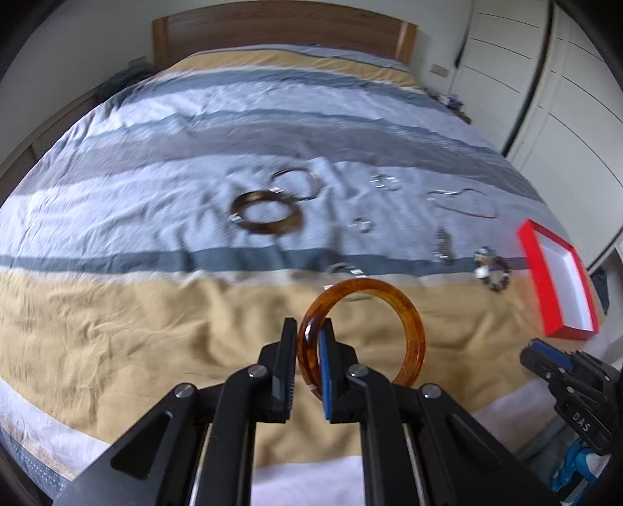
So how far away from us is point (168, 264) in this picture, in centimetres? 20.8 cm
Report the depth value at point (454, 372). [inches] 6.7 in
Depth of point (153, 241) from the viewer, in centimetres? 21.9 cm
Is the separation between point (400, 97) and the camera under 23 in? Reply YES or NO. NO
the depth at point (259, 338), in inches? 6.9 in
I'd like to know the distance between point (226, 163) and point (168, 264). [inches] 7.1 in
